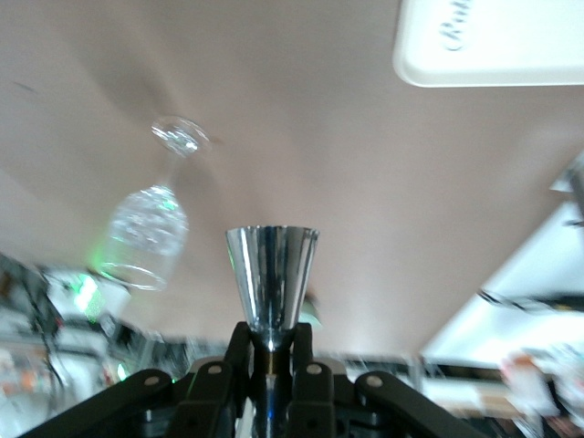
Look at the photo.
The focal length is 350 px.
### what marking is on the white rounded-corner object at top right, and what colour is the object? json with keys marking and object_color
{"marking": "dark lettering", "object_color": "white"}

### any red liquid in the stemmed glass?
No, it looks clear

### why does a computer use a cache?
It keeps frequently used data somewhere fast so it can be fetched again quickly.

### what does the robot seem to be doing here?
It seems to be handling a shiny metal jigger on a table with a stemmed glass nearby.

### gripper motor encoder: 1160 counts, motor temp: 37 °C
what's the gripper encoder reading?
1160 counts

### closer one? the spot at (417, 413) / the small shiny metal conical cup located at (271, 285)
the spot at (417, 413)

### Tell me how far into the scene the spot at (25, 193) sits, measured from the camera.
approximately 61.7 cm

